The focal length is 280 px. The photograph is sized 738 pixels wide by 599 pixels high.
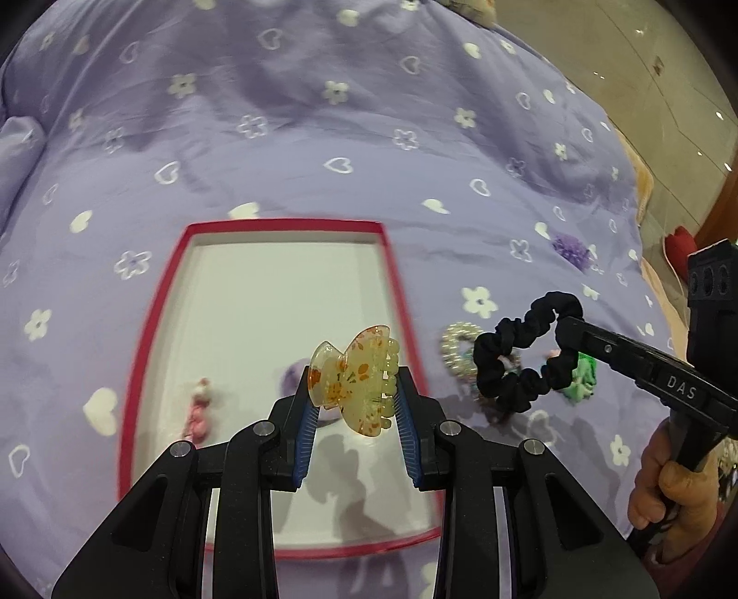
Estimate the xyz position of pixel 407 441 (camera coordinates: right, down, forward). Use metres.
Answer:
(0.016, 0.044, 0.082)

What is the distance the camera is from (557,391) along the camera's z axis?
9.13 inches

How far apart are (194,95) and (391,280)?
1.282 ft

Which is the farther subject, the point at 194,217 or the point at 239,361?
the point at 194,217

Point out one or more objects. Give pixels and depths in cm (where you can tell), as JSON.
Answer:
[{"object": "pearl ring-shaped band", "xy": [457, 353]}, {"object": "red-rimmed white tray", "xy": [152, 323], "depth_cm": 19.2}, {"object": "black scrunchie", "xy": [526, 355], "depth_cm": 25.4}, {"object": "lilac bedspread", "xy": [323, 138], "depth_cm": 37.3}, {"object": "pink bow clip", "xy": [199, 408], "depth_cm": 16.6}]

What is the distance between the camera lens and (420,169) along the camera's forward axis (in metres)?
0.397

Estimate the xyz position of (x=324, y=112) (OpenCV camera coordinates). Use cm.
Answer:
(-4.8, -29.3, 36.5)

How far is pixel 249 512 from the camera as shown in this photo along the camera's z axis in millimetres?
47

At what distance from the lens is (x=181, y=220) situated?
10.74 inches

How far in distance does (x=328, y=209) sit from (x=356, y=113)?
0.204m

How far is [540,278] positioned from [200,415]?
1.355ft

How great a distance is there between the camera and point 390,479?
0.550 ft

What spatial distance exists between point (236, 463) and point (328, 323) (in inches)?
7.13

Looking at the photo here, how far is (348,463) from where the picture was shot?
6.77 inches

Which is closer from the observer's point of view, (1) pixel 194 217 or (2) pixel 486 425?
(2) pixel 486 425

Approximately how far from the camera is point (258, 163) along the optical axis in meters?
0.331

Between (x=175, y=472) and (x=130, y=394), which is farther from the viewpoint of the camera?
(x=130, y=394)

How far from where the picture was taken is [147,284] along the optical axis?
22.1 cm
